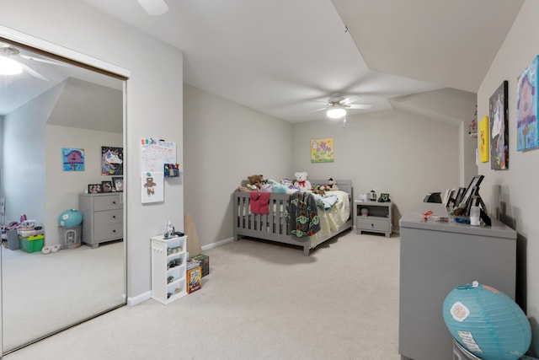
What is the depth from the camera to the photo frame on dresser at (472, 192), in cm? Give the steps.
Edge pixels: (480, 174), (463, 208)
True size across the view ≈ 26.7 cm
Size in the image = sqrt((480 - 463)^2 + (208 - 174)^2) = 38 px
Focal length ≈ 250 px
Depth = focal length * true size / size in the image = 250 * 26.7 / 38 = 175.7 cm
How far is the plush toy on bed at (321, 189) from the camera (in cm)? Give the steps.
Edge pixels: (312, 190), (329, 190)
True size across the view ≈ 37.1 cm
Size in the image = 329 - 312 = 17 px
Depth = focal length * true size / size in the image = 250 * 37.1 / 17 = 545.6 cm
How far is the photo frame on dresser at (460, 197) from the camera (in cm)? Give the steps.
Edge pixels: (463, 187), (455, 207)
True size across the view ≈ 18.4 cm
Size in the image = sqrt((463 - 455)^2 + (207 - 187)^2) = 22 px
Depth = focal length * true size / size in the image = 250 * 18.4 / 22 = 209.1 cm
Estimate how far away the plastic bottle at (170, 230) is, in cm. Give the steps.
Edge pixels: (171, 221), (169, 237)
True size across the view ≈ 15.6 cm
Size in the image = sqrt((171 - 169)^2 + (237 - 221)^2) = 16 px
Depth = focal length * true size / size in the image = 250 * 15.6 / 16 = 243.8 cm
